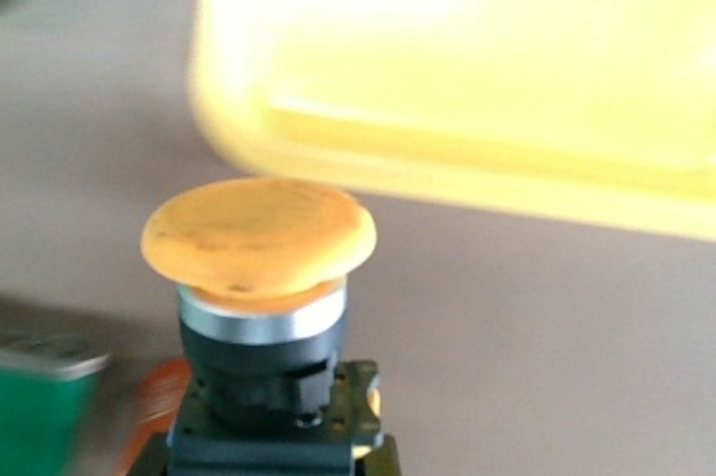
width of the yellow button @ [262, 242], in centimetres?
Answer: 4.0
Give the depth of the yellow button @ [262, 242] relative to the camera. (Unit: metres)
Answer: 0.127
